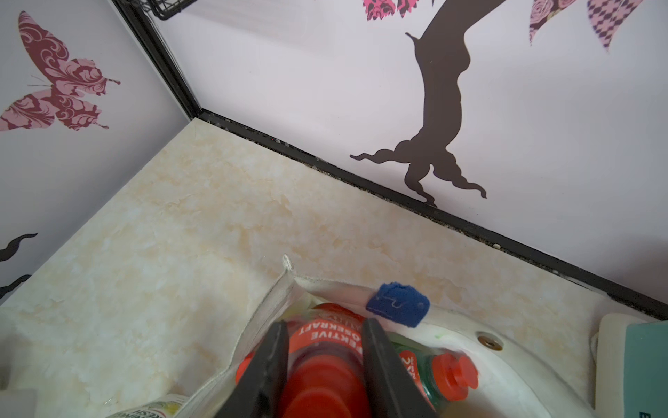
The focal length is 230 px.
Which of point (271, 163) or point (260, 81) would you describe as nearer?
point (260, 81)

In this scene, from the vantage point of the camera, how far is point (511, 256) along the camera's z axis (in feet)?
1.309

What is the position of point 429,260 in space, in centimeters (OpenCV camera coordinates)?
(17.9, 9.5, 40.4)

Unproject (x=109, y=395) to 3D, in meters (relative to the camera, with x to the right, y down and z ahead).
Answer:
(-0.311, 0.262, 0.337)

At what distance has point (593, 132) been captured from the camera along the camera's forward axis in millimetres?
271

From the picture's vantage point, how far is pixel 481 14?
0.789ft

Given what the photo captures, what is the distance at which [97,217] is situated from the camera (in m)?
0.477

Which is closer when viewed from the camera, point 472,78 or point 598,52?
point 598,52

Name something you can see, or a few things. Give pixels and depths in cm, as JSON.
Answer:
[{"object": "red bottle", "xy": [325, 373], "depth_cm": 6.7}]

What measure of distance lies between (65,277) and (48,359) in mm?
124

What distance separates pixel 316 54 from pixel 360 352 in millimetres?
382

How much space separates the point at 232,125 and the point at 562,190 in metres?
0.652

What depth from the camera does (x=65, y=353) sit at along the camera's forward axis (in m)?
0.365

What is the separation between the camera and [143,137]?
0.561m

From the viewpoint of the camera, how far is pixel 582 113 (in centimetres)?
26.2

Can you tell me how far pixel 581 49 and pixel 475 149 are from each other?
14.5cm

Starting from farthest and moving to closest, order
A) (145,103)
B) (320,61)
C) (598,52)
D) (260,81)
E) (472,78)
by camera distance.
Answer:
(145,103) > (260,81) > (320,61) > (472,78) > (598,52)

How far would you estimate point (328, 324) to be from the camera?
86mm
